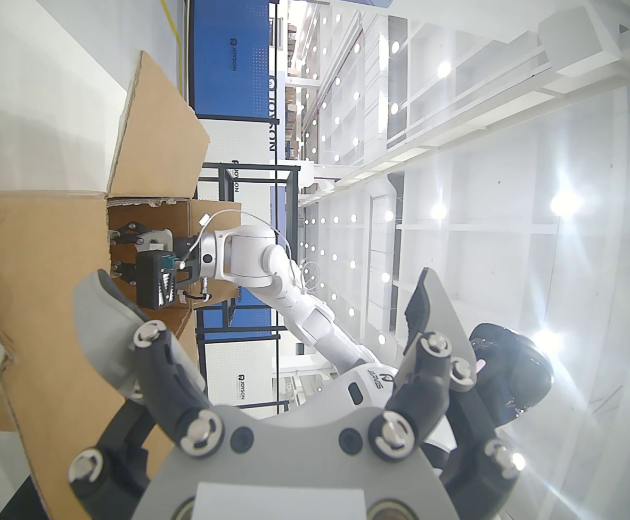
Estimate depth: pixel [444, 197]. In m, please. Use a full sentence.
Along the camera's viewing axis, pixel [444, 197] is 4.914 meters out.

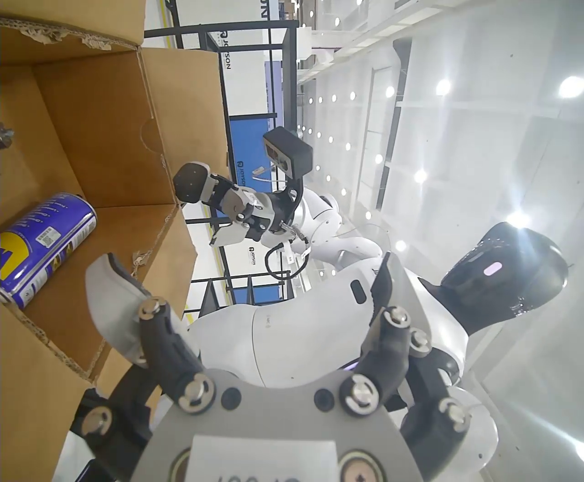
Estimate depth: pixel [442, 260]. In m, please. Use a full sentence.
Along the camera's viewing axis, pixel [442, 260] is 4.342 meters out.

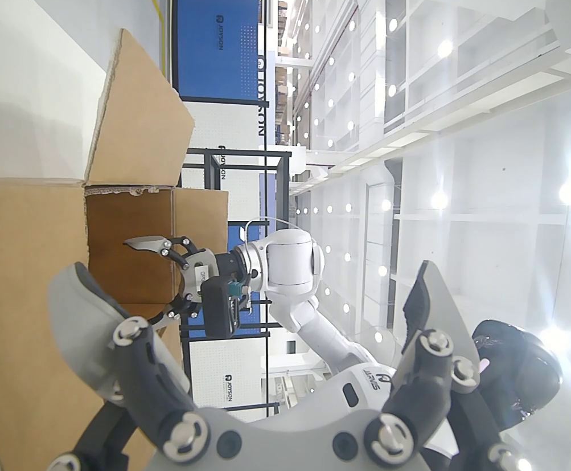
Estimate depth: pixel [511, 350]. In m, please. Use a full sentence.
Along the camera's viewing axis, pixel [511, 350] is 0.515 meters out.

